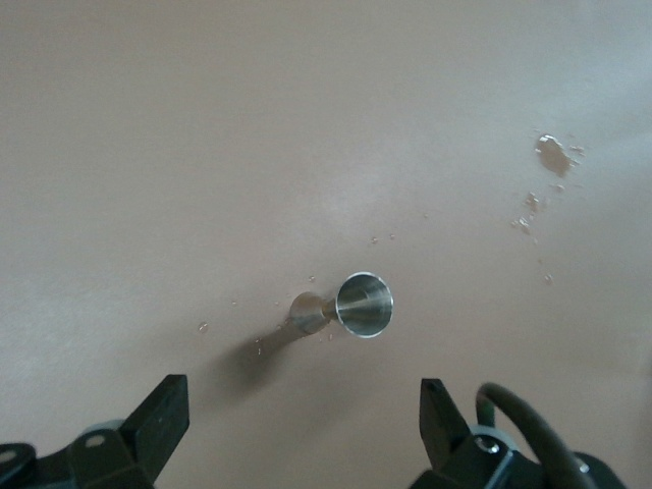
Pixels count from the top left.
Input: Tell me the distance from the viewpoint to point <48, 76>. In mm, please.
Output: 342 mm
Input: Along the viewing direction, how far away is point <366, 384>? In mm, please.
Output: 408 mm
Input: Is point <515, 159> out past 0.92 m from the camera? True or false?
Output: False
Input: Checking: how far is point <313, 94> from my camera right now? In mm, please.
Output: 449 mm
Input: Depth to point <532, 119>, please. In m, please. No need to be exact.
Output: 0.60 m
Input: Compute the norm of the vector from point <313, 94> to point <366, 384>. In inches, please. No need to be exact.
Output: 13 in
